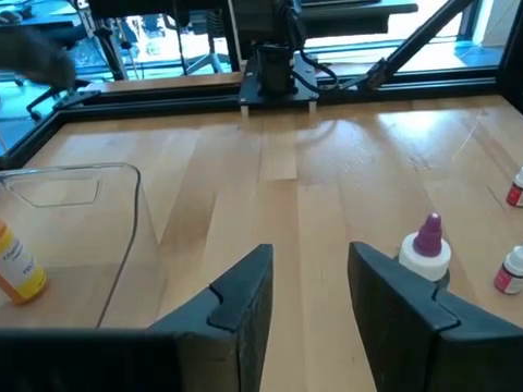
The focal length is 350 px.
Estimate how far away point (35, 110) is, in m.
2.740
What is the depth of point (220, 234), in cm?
36.1
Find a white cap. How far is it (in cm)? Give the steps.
Location: (519, 262)
Endpoints: (520, 245), (520, 274)
Apparent size = 274 − 245 = 29 px
True size ≈ 2.2 cm
Depth = focal length × true size / apparent size = 350 × 2.2 / 29 = 26.6 cm
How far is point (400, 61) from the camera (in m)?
0.513
